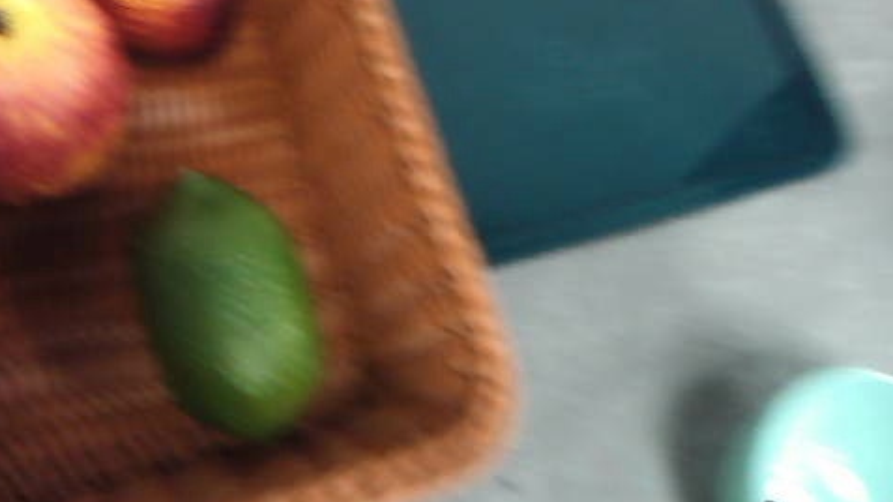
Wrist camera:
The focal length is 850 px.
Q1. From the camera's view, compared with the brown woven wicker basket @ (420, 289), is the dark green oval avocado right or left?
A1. Left

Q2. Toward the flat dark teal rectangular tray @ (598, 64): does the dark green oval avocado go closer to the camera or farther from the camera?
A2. Farther

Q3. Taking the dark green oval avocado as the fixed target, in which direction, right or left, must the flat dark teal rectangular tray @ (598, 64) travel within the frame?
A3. Left

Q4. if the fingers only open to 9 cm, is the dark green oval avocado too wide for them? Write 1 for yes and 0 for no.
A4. 0

